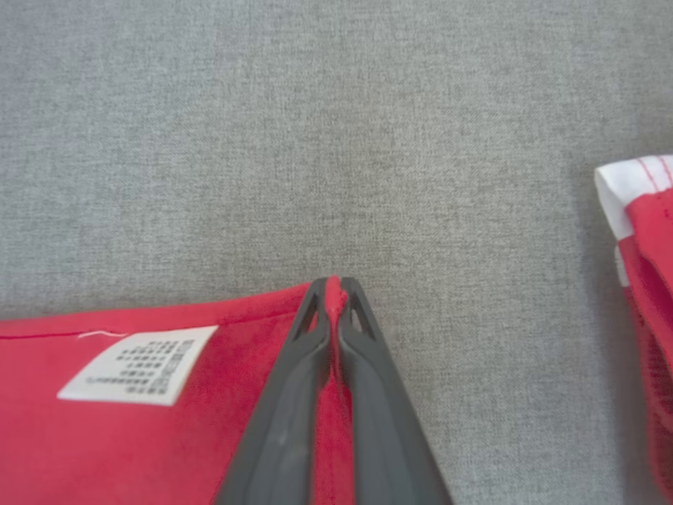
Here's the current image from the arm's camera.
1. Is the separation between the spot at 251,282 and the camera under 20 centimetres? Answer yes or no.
yes
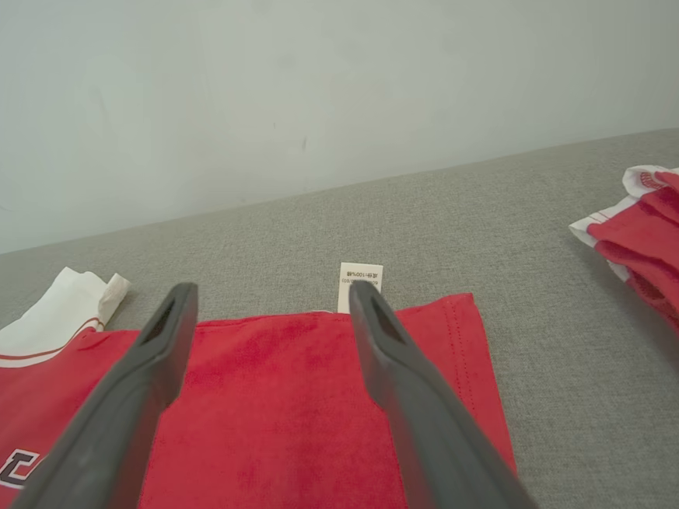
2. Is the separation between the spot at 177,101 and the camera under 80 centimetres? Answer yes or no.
yes
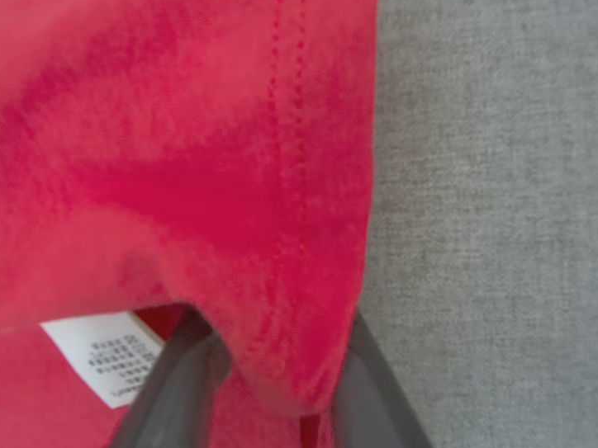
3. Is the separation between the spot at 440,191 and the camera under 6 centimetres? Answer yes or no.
no
